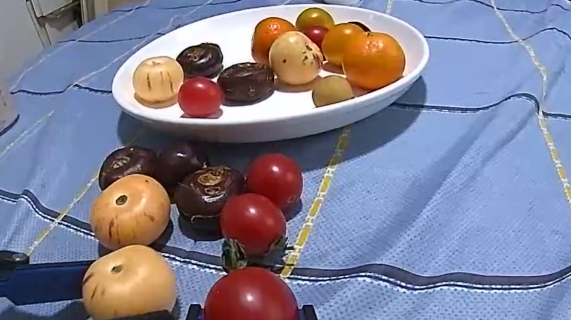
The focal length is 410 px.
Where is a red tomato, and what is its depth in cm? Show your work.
Pixel: (252, 318)
Opposite edges: (204, 319), (297, 319)
Apparent size = 297 - 204 = 93 px
Physical size ≈ 2.6 cm
Distance = focal length × physical size / apparent size = 410 × 2.6 / 93 = 11.5 cm
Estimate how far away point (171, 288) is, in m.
0.17
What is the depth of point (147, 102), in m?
0.31
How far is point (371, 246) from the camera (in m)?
0.19
